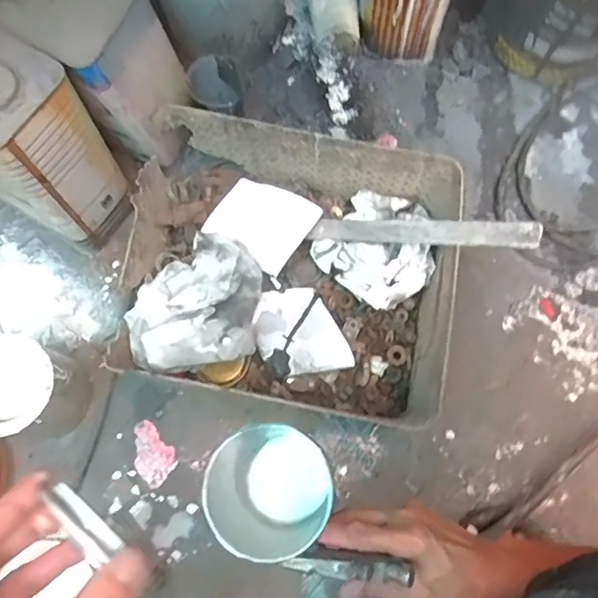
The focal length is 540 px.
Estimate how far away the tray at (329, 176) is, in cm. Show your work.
Endpoints: (180, 105), (422, 425)
True size ≈ 46.3 cm
Apparent size = √((422 − 180)² + (425 − 105)²) = 401 px
Depth = focal length × true size / apparent size = 540 × 46.3 / 401 = 62.3 cm
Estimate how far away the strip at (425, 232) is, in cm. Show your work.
Endpoints: (310, 230), (542, 235)
True size ≈ 24.9 cm
Apparent size = √((542 − 310)² + (235 − 230)²) = 232 px
Depth = focal length × true size / apparent size = 540 × 24.9 / 232 = 58.0 cm
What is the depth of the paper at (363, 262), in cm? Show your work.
Endpoints: (420, 205), (346, 290)
True size ≈ 13.1 cm
Apparent size = √((420 − 346)² + (290 − 205)²) = 113 px
Depth = focal length × true size / apparent size = 540 × 13.1 / 113 = 62.6 cm
